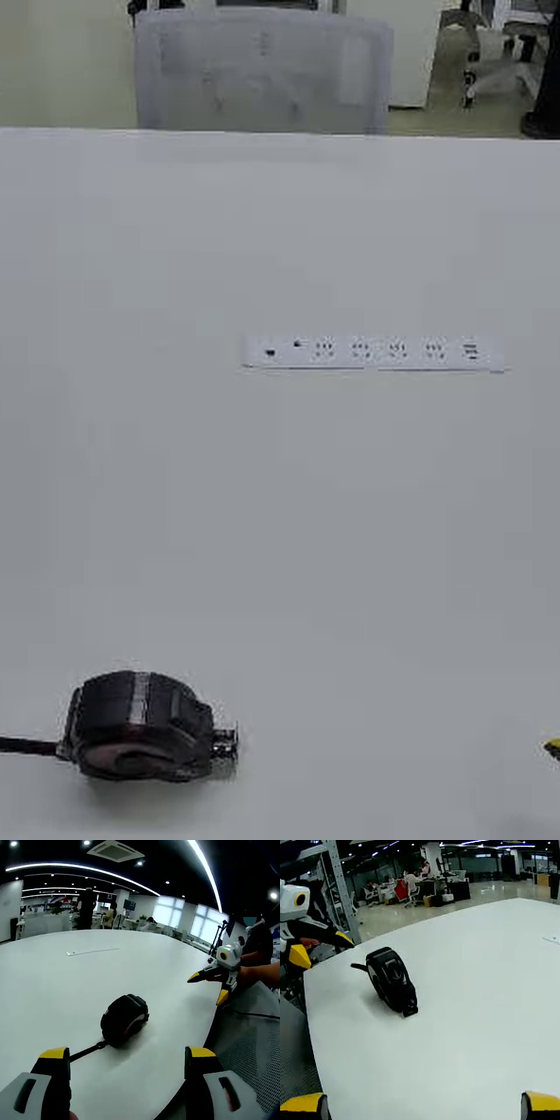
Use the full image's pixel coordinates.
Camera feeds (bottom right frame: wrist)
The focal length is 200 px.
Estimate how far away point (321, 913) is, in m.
0.97
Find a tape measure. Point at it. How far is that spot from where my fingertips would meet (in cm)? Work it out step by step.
Where the fingertips would meet: pixel (431, 1092), depth ~ 12.5 cm
Tape measure: pixel (392, 981), depth ~ 28.4 cm
Ahead = object depth - fingertip depth = 28.4 - 12.5 = 15.9 cm
Right of the fingertips ~ -5.2 cm
Down from the fingertips ~ -9.0 cm
Total distance = sqrt(ahead**2 + right**2 + down**2) = sqrt(15.9**2 + (-5.2)**2 + (-9.0)**2) = 19.0 cm
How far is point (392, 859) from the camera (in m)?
4.98
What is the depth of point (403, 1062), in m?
0.23
